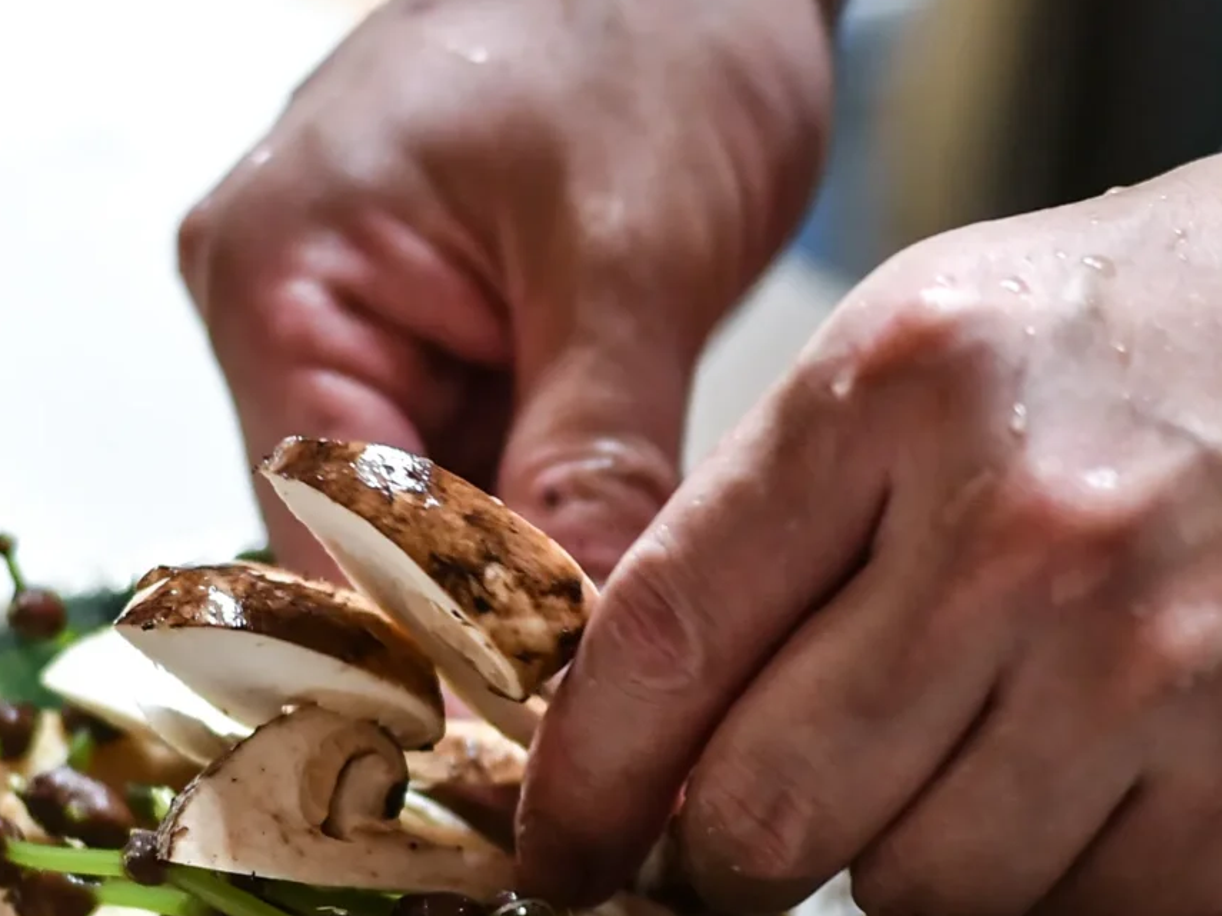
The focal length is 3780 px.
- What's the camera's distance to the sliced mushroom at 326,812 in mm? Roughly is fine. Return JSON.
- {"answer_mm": 485}
